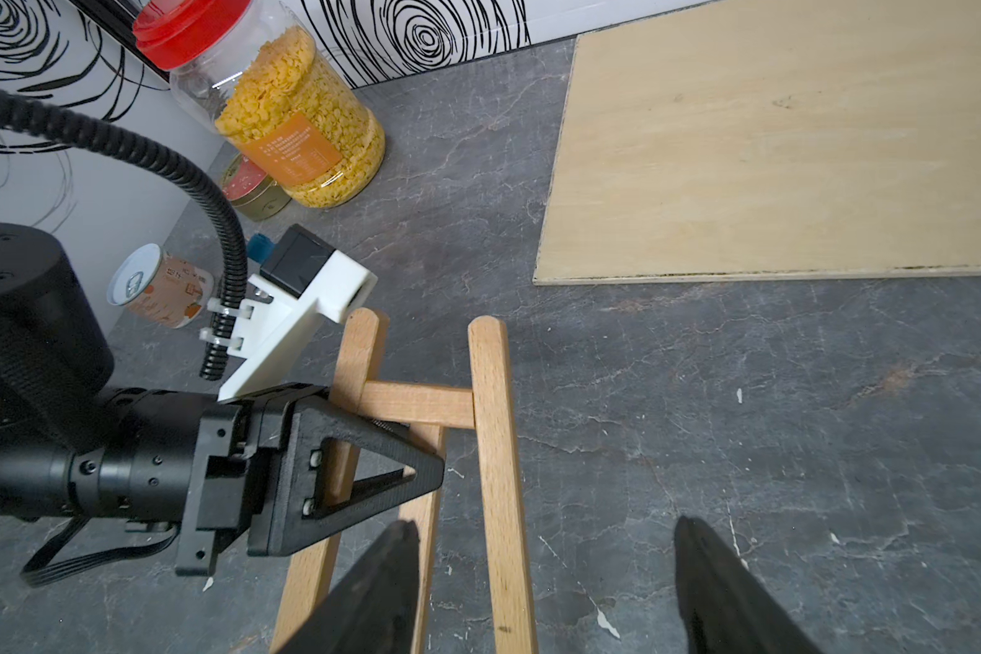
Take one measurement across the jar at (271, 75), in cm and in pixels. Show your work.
Physical size ≈ 12.8 cm
Edges: (223, 136), (307, 31)
Apparent size = √((307 − 223)² + (136 − 31)²) = 134 px
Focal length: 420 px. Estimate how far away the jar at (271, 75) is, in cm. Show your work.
Distance = focal length × physical size ÷ apparent size = 420 × 12.8 ÷ 134 = 40.1 cm
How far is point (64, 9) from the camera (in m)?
0.565
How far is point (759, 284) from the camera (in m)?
0.294
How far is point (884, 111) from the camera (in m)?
0.309
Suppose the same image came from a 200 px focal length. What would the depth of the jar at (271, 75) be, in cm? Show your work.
Distance = focal length × physical size ÷ apparent size = 200 × 12.8 ÷ 134 = 19.1 cm
